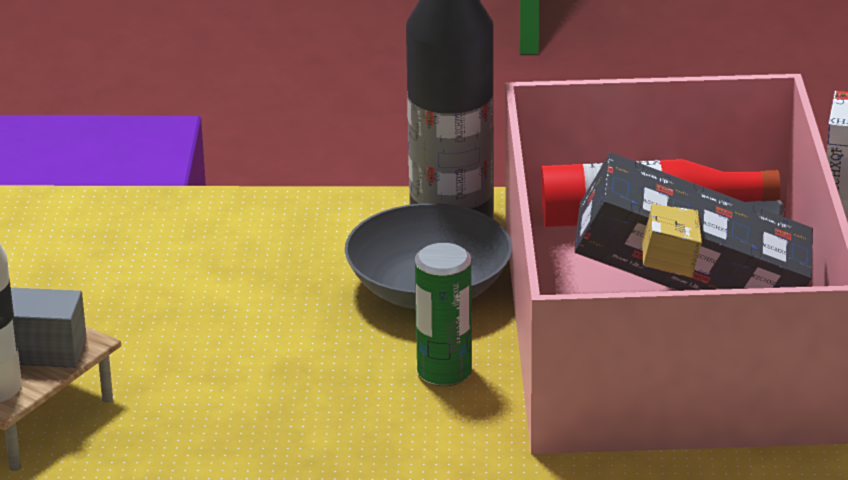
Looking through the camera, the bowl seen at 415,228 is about 2.77 m away.
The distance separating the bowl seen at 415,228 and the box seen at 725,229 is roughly 0.38 m.
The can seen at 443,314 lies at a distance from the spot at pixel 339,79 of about 2.38 m.
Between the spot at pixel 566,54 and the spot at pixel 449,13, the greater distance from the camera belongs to the spot at pixel 566,54.
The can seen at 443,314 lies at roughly 2.53 m from the camera.
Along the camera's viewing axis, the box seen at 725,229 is 2.52 m out.
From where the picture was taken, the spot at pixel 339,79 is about 4.88 m away.
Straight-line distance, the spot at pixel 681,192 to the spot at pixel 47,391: 0.62 m.
